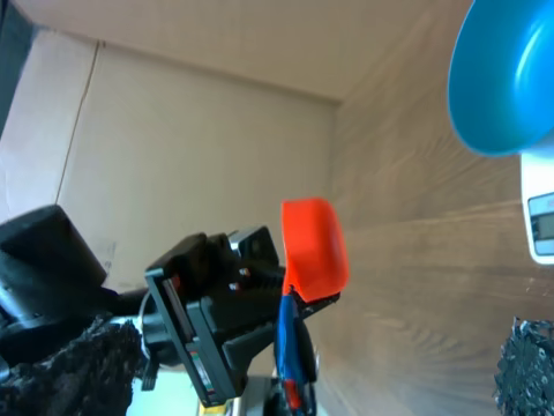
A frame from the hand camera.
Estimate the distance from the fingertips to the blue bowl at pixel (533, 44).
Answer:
About 361 mm straight-line.
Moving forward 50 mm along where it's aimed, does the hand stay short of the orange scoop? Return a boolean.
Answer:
true
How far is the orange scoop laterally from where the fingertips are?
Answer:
I'd say 5 mm left.
